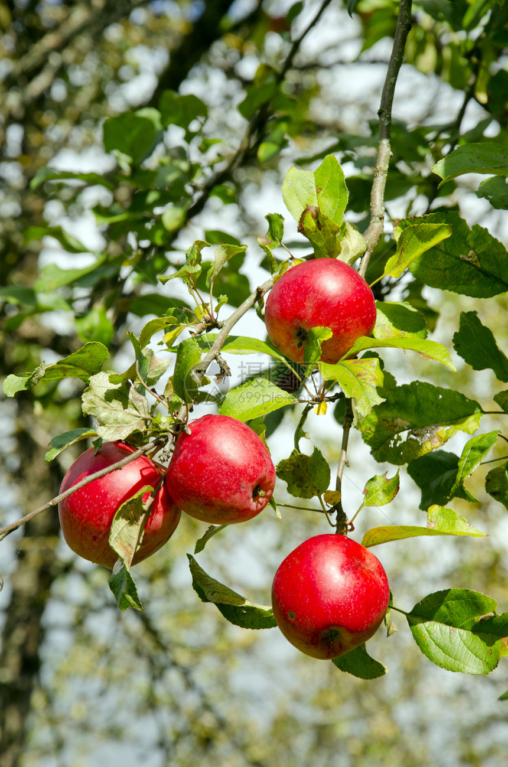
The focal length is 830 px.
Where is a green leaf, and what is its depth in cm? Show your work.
Pixel: (433, 527)
Endpoints: (363, 538), (484, 533)
Span in the image = √((484 − 363)² + (538 − 533)²) = 121 px
Physical span ≈ 7.2 cm
Distance from the camera = focal length × physical span / span in the image = 830 × 7.2 / 121 = 49.4 cm
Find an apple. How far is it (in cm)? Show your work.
Pixel: (330, 595)
Endpoints: (308, 653), (350, 538)
Span in the image = √((350 − 308)² + (653 − 538)²) = 122 px
Physical span ≈ 7.3 cm
Distance from the camera = focal length × physical span / span in the image = 830 × 7.3 / 122 = 49.7 cm
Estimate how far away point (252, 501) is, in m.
0.51
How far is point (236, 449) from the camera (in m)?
0.50
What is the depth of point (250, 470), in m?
0.50
